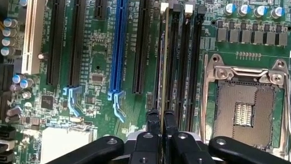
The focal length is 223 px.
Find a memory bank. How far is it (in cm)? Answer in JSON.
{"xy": [184, 59], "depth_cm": 19.8}
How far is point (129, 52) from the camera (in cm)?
20.6
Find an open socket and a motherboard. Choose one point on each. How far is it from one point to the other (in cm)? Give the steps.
Open socket: at (247, 107), depth ~ 19.5 cm
Motherboard: at (98, 47), depth ~ 20.9 cm
Gap across the image ~ 14.4 cm
Depth gap = 20.9 - 19.5 = 1.4 cm
Straight-line distance = sqrt(gap across the image**2 + depth gap**2) = sqrt(14.4**2 + 1.4**2) = 14.5 cm
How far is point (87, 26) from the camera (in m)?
0.210
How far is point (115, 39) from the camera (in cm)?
19.9
